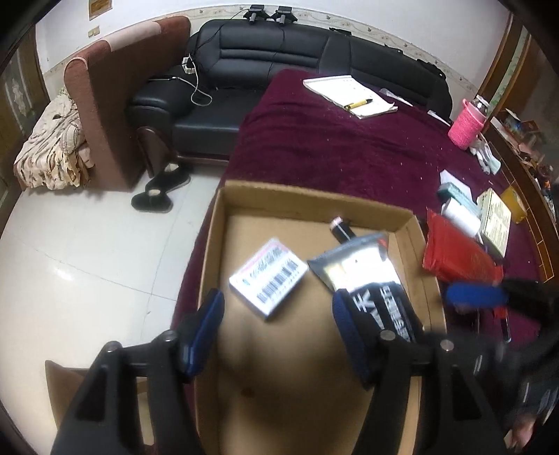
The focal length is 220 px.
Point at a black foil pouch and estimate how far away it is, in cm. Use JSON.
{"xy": [363, 270], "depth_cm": 14.9}
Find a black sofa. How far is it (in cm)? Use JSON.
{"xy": [266, 67], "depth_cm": 99.4}
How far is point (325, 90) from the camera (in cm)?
40.4
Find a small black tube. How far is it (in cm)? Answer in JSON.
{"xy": [341, 229], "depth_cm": 20.1}
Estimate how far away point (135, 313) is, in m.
0.81
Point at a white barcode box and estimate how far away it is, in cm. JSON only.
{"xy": [269, 277], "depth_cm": 14.1}
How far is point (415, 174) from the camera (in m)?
0.31
